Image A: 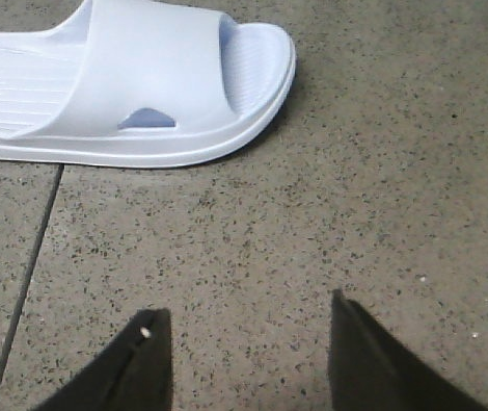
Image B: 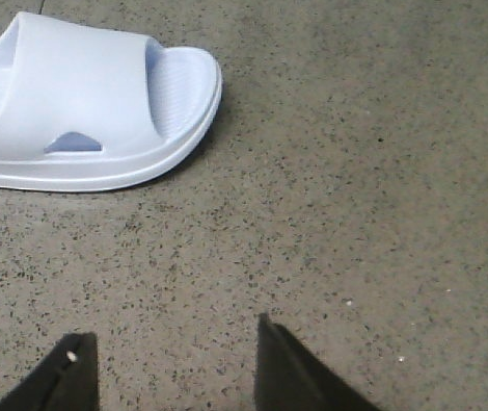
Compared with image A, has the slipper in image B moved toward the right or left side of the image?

left

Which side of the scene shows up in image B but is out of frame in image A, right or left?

right

